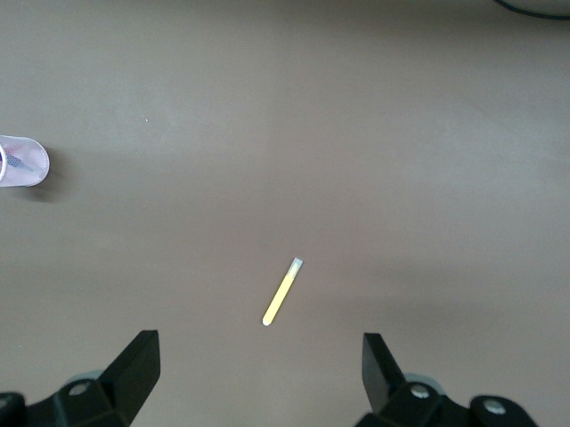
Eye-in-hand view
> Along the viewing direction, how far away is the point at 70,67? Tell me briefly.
The point at 70,67 is at a depth of 56.6 centimeters.
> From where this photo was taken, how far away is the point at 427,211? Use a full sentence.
In camera coordinates, the point at 427,211 has a depth of 60.1 centimeters.
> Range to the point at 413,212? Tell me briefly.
The point at 413,212 is at a depth of 60.1 centimeters.
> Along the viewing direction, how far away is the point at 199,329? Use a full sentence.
Seen from the camera, the point at 199,329 lies at a depth of 61.8 centimeters.
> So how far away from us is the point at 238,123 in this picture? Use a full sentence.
The camera's distance to the point at 238,123 comes out to 58.0 centimeters.
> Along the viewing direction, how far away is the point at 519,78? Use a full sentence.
The z-distance from the camera to the point at 519,78 is 58.0 centimeters.
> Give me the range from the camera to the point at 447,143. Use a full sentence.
The distance from the camera to the point at 447,143 is 58.9 centimeters.
